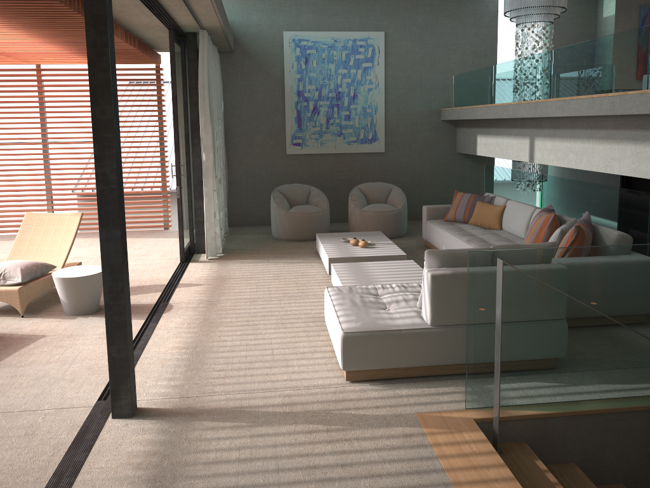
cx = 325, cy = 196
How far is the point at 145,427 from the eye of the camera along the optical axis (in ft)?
10.7

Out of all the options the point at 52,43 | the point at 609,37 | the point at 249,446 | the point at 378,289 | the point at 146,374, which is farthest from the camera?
the point at 52,43

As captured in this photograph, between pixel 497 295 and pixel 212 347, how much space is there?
2336mm

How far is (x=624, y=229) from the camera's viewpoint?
6.18 m

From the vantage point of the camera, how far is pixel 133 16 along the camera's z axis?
244 inches

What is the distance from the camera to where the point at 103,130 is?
3152mm

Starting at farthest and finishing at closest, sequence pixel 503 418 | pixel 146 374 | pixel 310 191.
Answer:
pixel 310 191 > pixel 146 374 > pixel 503 418

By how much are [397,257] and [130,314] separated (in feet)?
11.8

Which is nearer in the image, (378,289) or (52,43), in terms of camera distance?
(378,289)

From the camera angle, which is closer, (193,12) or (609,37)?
(609,37)

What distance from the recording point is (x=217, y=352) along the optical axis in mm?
4331

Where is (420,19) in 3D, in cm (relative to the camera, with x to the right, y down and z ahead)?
(164, -304, 963)

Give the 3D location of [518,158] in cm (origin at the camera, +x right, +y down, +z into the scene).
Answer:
(261, -52, 758)

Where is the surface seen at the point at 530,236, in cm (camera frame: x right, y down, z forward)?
(201, 39, 547)

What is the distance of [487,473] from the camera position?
2790 millimetres

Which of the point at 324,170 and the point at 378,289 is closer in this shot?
the point at 378,289

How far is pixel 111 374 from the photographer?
10.9 feet

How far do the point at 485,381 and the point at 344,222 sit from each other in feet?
21.6

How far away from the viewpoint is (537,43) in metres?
9.34

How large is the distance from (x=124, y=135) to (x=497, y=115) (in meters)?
10.3

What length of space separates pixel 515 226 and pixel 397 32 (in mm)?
4500

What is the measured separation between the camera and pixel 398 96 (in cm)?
976

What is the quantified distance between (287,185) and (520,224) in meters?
3.85
